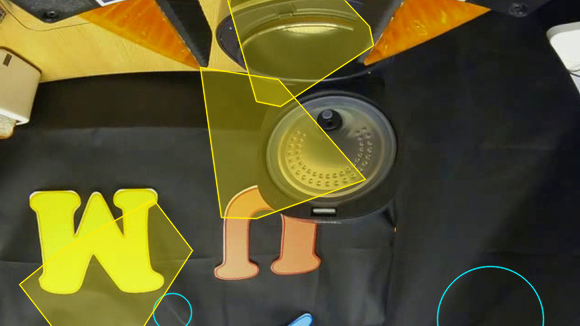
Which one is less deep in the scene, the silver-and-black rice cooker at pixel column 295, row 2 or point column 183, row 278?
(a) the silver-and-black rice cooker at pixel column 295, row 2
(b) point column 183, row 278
(a) the silver-and-black rice cooker at pixel column 295, row 2
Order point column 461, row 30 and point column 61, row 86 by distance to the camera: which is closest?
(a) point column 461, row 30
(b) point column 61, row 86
(b) point column 61, row 86
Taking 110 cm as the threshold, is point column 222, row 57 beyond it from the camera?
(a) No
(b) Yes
(a) No
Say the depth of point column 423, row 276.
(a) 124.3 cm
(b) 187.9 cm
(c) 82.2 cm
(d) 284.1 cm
(c) 82.2 cm
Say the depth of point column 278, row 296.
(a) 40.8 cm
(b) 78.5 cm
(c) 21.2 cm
(b) 78.5 cm
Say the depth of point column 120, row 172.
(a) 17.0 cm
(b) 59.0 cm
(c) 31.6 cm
(b) 59.0 cm
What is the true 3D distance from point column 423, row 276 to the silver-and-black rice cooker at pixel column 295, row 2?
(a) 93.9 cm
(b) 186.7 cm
(a) 93.9 cm
